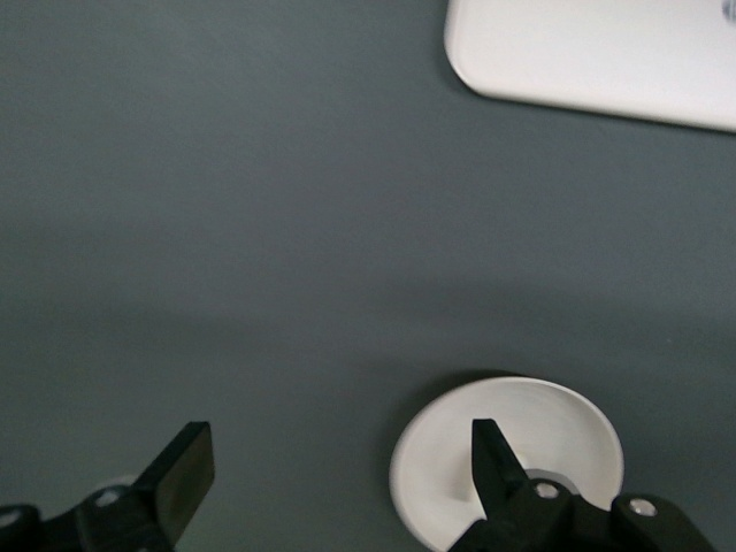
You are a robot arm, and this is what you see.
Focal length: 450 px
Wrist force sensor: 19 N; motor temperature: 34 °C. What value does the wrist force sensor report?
19 N
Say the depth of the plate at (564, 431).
15.8 in
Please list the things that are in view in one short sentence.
A round white dish, a white object with a rounded corner and black gripper fingers are seen against a dark grey surface.
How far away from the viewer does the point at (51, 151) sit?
13.9 in
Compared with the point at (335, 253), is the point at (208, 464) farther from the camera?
No
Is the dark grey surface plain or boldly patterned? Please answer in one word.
Plain
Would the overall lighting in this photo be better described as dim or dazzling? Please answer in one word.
Dim
